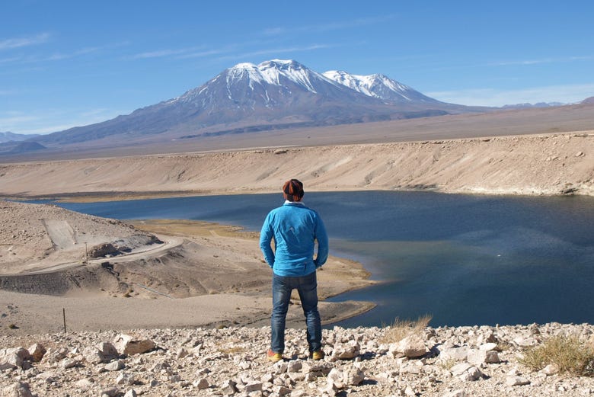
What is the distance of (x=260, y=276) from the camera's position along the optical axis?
23078 mm

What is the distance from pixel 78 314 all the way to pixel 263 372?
38.8ft

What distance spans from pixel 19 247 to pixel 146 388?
1994cm

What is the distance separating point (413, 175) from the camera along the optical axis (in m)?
54.6

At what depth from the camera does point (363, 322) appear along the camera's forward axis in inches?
656

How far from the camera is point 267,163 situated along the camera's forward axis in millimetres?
70375

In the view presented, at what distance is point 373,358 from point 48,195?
70468 millimetres

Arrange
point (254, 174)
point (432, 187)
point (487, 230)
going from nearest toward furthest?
point (487, 230) → point (432, 187) → point (254, 174)

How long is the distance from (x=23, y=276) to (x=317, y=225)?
53.5 ft

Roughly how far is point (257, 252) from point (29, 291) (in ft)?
33.5

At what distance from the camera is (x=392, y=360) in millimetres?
6172

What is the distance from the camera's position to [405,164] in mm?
57281

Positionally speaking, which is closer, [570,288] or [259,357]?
[259,357]

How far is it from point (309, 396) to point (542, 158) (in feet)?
150

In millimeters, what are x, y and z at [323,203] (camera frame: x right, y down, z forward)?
(1939, 337, 46656)

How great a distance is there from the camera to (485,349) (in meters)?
6.14

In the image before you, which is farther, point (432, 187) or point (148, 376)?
point (432, 187)

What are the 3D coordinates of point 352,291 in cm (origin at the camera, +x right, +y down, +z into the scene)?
(180, 303, 2061)

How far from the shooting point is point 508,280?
1995cm

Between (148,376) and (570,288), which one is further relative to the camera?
(570,288)

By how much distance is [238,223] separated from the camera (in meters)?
38.8

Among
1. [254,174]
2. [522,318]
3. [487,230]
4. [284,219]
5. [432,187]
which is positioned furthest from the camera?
[254,174]

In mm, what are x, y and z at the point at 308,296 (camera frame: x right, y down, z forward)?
(122, 1011, 6508)
